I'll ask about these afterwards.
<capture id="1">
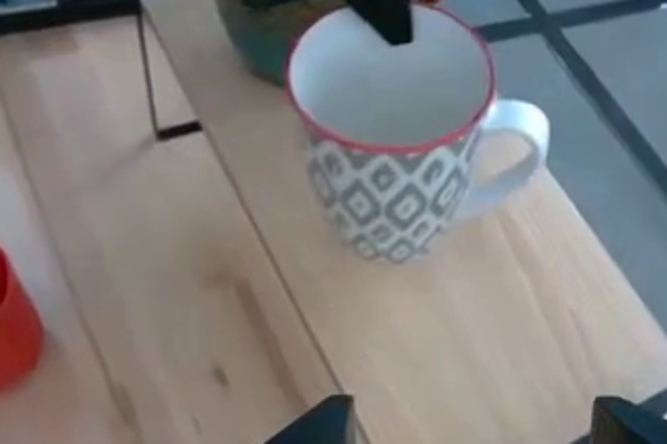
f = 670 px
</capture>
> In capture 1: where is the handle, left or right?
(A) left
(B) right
B
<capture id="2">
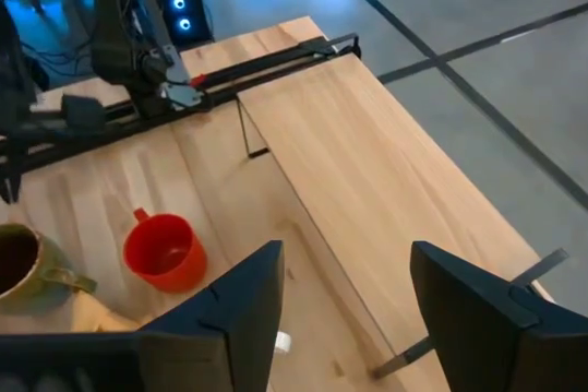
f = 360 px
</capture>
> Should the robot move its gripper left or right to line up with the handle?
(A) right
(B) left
B
